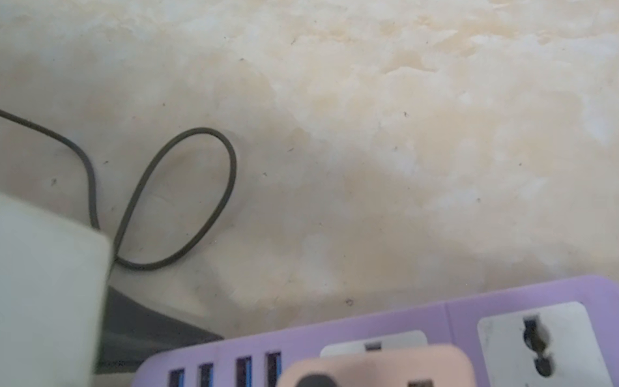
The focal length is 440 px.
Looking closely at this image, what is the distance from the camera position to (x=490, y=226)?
162 mm

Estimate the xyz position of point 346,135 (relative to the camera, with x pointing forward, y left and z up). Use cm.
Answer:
(19.5, -1.8, 2.4)

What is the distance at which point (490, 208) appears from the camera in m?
0.165

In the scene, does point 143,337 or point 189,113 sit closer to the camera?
point 143,337

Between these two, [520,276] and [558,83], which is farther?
[558,83]

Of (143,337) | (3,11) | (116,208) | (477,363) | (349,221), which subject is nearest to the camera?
(477,363)

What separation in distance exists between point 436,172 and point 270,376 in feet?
0.318

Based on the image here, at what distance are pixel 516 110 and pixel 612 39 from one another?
0.059 metres

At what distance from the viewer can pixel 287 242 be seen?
181 millimetres

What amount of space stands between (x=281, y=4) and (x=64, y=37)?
0.121m

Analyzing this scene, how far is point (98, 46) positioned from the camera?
256 mm

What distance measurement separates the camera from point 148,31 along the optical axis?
25.2 centimetres

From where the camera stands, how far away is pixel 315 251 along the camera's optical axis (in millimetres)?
177

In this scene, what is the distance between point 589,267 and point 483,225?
0.040 m

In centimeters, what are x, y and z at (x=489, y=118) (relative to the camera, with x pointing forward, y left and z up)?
(18.1, -7.9, 3.0)

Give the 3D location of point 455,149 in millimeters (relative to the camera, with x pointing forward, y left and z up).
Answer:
(179, -63, 17)

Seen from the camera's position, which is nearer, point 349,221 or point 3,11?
point 349,221

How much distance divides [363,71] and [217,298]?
0.114 metres

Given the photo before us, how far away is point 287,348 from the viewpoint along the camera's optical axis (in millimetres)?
133

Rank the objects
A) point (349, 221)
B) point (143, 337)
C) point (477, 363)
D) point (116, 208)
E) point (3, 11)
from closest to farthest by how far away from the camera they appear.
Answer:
1. point (477, 363)
2. point (143, 337)
3. point (349, 221)
4. point (116, 208)
5. point (3, 11)

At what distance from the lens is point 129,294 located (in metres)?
0.190

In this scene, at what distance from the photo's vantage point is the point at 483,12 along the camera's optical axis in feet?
0.673

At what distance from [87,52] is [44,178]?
0.233 ft
